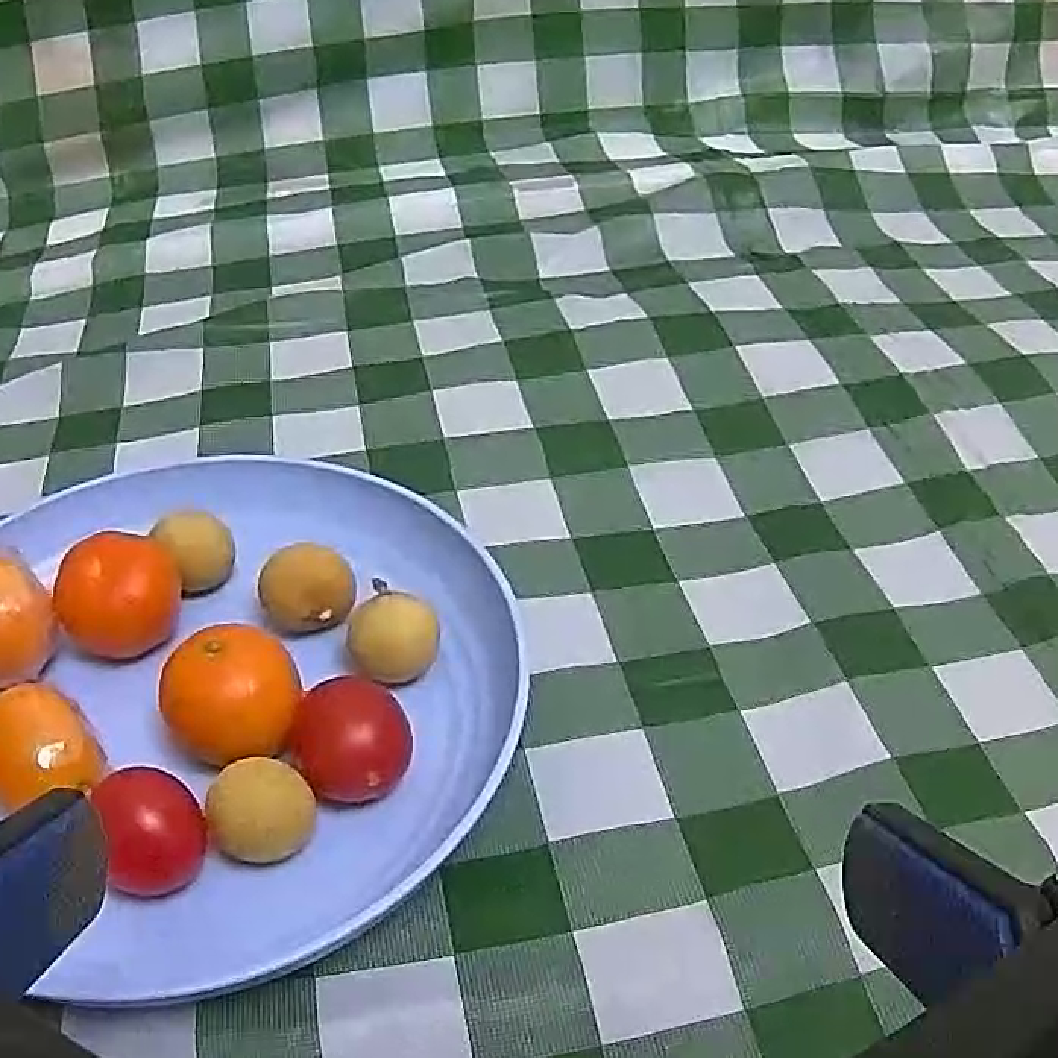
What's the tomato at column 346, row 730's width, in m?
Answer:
roughly 0.029m
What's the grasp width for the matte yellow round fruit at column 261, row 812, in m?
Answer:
roughly 0.026m
